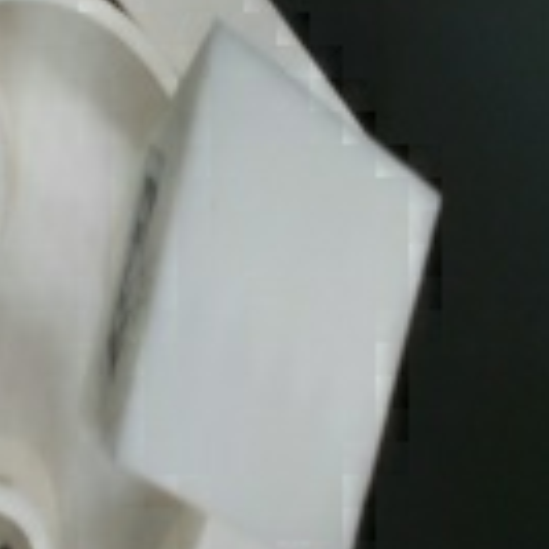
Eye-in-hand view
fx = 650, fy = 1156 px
Would you say the surface at (x=76, y=431) sits under 30 centimeters away from the camera?
yes

State how much farther from the camera the surface at (x=125, y=196) is than the surface at (x=414, y=237). In centimeters, please.
7.8 centimeters

how far away is the surface at (x=402, y=97) from the camera in this shot
In centimeters, please.
19.8 centimeters

Camera distance of the surface at (x=468, y=30)? In centimeters, please.
20.1 centimeters

What is the depth value of the surface at (x=472, y=113)? In centimeters, please.
20.5 centimeters

How far is the surface at (x=270, y=163) from me, looking through this camera? In centimeters, please.
8.5 centimeters

Not the pixel distance, the real one: how far is the surface at (x=414, y=237) from the surface at (x=468, y=30)? In centimeters, please.
12.2 centimeters

